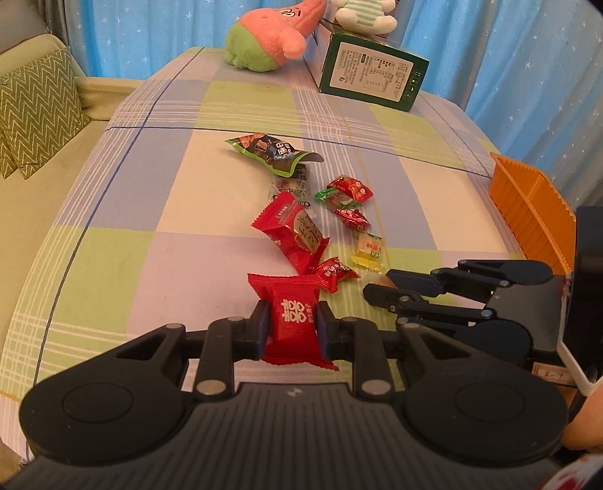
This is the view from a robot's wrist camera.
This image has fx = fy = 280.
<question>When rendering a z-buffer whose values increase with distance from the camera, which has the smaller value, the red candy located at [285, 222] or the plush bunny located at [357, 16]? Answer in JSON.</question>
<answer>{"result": "the red candy"}</answer>
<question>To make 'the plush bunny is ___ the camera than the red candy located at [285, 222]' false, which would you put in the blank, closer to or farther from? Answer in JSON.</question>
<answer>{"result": "closer to"}</answer>
